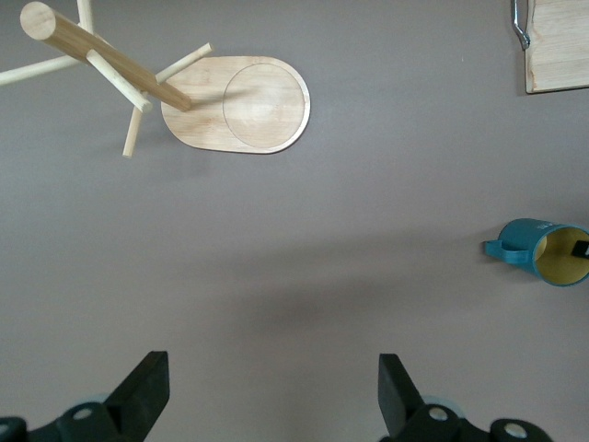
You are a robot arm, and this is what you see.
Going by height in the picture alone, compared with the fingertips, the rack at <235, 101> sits higher.
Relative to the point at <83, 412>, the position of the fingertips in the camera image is higher.
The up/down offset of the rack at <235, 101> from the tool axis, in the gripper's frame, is 0.209 m up.
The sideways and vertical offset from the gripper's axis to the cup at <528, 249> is 0.313 m right and 0.004 m up.
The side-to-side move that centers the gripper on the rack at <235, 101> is 0.081 m left.
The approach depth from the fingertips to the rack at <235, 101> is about 0.373 m.
